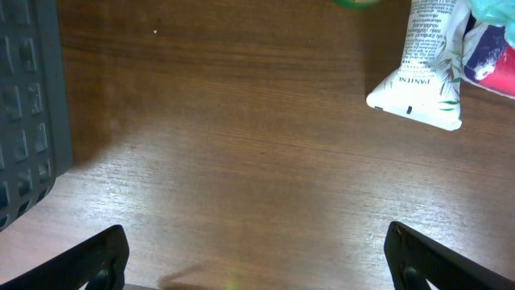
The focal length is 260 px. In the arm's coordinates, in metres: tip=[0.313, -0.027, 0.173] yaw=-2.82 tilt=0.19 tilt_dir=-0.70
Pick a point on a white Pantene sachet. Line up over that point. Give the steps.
White Pantene sachet: at (417, 93)
Spot straight below the gripper: (275, 127)
Offset right in the image ≈ 0.113 m
Offset up in the image ≈ 0.040 m
Image right, in the arm's axes = (cos(yaw), sin(yaw)) = (cos(-2.82), sin(-2.82)) = (-0.949, -0.316)
Image up, in the arm's axes = (-sin(yaw), cos(yaw)) = (0.316, -0.949)
Move = offset right × image right + offset up × image up = 0.113 × (-0.949, -0.316) + 0.040 × (0.316, -0.949) = (-0.095, -0.074) m
Target = tip + move = (0.313, -0.027) + (-0.095, -0.074) = (0.218, -0.101) m
Distance to move = √((-0.095)² + (-0.074)²) = 0.120 m
Already lined up (within 0.02 m)? 0.120 ≥ 0.02, so no
